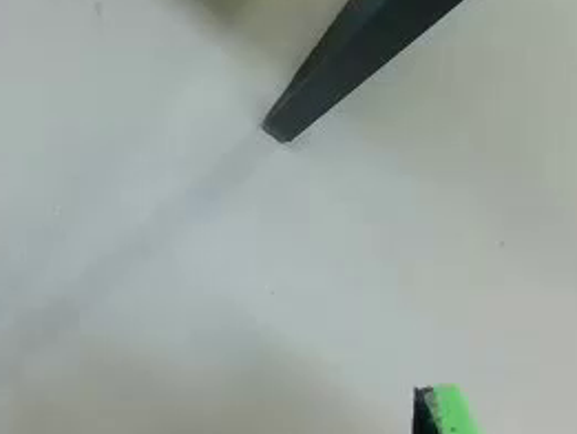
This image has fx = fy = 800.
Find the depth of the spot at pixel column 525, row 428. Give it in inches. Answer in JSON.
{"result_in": 11.2}
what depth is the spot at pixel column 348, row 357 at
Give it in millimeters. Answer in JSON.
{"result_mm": 269}
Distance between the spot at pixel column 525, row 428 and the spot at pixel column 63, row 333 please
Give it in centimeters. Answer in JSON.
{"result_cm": 17.1}
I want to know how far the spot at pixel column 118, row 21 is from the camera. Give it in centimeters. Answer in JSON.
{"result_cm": 26.0}
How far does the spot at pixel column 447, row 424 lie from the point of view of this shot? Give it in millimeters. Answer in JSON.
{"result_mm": 130}
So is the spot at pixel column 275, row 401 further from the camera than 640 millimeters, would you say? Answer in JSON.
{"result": false}
